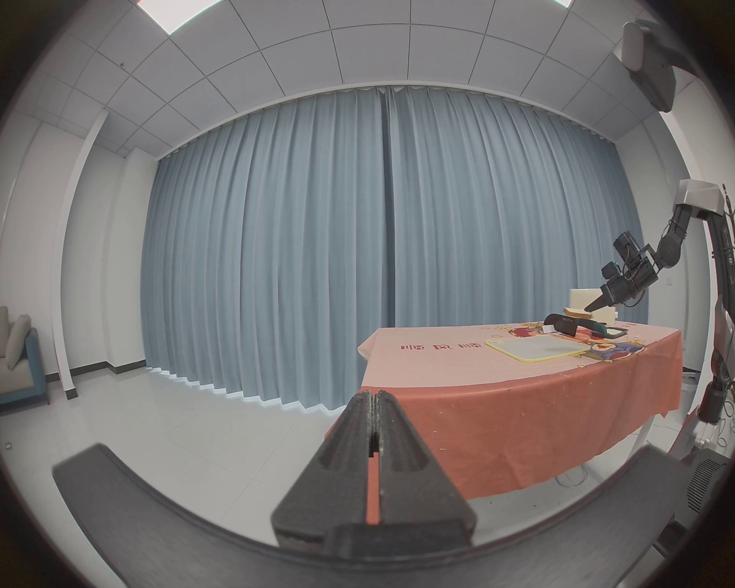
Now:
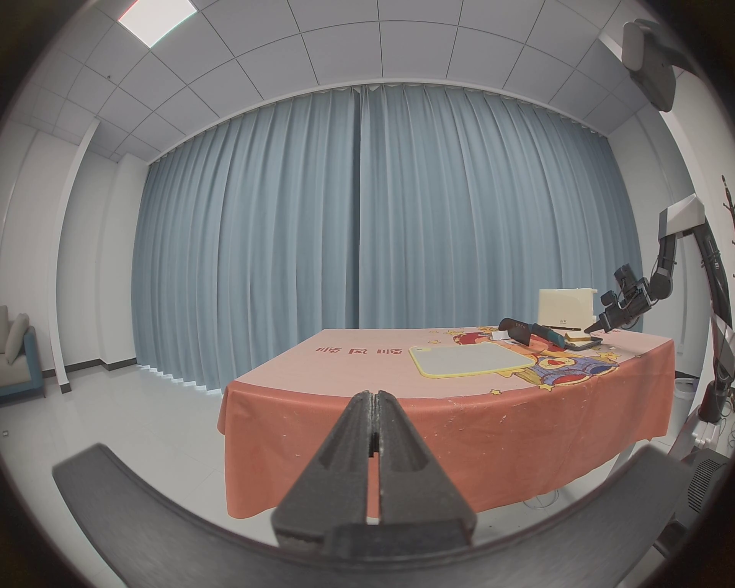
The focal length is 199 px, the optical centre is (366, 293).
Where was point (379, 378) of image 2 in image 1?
[492, 366]
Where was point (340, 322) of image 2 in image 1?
[374, 322]
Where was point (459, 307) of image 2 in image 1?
[488, 306]
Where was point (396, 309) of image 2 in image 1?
[430, 308]
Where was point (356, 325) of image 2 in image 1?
[394, 324]
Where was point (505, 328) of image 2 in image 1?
[551, 323]
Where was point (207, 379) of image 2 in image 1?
[227, 382]
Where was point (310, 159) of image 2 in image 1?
[338, 157]
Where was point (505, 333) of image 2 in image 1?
[552, 327]
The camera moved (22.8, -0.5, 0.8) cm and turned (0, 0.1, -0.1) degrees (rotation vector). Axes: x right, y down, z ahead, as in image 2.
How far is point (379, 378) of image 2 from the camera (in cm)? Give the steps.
In image 1: (492, 366)
Lens distortion: too large to triangulate
Estimated depth ≈ 33.8 cm
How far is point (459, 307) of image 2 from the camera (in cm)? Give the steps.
In image 1: (488, 306)
Lens distortion: too large to triangulate
Estimated depth ≈ 123.8 cm
